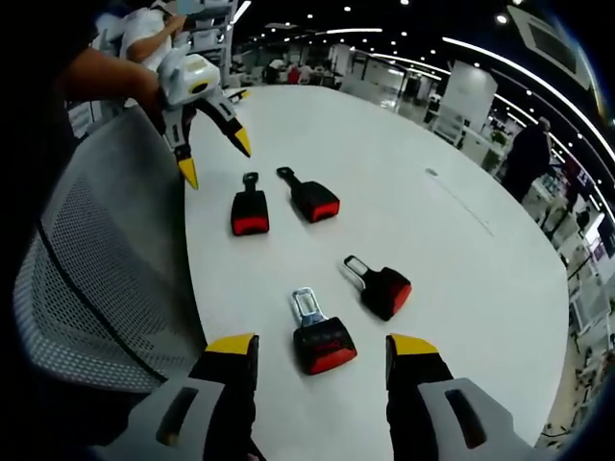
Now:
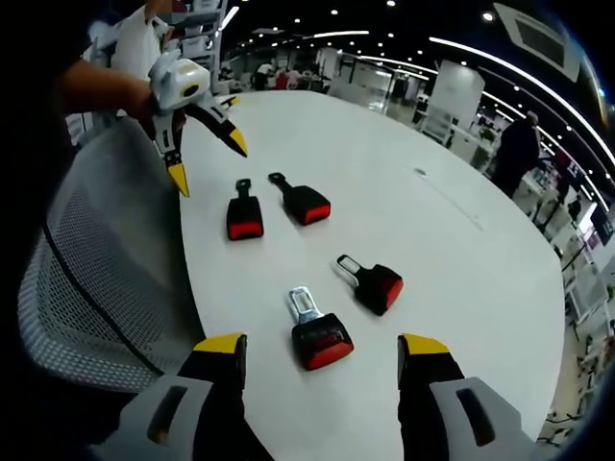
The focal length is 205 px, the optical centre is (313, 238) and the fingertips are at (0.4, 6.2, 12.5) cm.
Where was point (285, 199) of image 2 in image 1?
[293, 194]
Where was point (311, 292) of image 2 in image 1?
[316, 294]
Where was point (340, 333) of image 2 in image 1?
[344, 338]
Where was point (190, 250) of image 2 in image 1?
[193, 244]
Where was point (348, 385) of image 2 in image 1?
[351, 391]
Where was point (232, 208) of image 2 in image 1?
[237, 202]
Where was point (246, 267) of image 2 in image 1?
[250, 264]
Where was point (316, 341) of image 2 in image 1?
[318, 345]
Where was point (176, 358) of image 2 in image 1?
[175, 358]
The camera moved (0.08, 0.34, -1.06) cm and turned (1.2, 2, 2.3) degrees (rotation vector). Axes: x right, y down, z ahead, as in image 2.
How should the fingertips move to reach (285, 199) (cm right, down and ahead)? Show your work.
Match in image 1: (293, 194)
Lens distortion: small
With the camera's turn undone = (293, 194) rotated by (-1.2, -2, -2.3) degrees = (284, 199)
Shift in x = 284 - 285 = -1 px, too small to triangulate
Depth by eye ≈ 32.7 cm
Right of the camera = (x - centre x) * depth / focal length = (285 - 313) * 32.7 / 205 = -4.5 cm
Down from the camera = (y - centre y) * depth / focal length = (199 - 238) * 32.7 / 205 = -6.2 cm
From the fingertips = (right, down, depth) - fingertips = (-4.5, -6.2, 32.7) - (0.4, 6.2, 12.5) = (-4.9, -12.4, 20.2) cm
Would the fingertips close on that exact spot? no
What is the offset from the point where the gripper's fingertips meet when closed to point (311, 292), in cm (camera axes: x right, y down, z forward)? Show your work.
Match in image 1: (316, 294)
Lens distortion: small
With the camera's turn undone = (316, 294) rotated by (-1.2, -2, -2.3) degrees = (311, 299)
Shift in y = 299 - 292 = 7 px, too small to triangulate
Depth by eye ≈ 23.9 cm
Right of the camera ≈ -0.2 cm
Down from the camera ≈ 6.5 cm
From the fingertips = (right, down, depth) - fingertips = (-0.2, 6.5, 23.9) - (0.4, 6.2, 12.5) = (-0.6, 0.3, 11.4) cm
Would the fingertips close on that exact spot? no
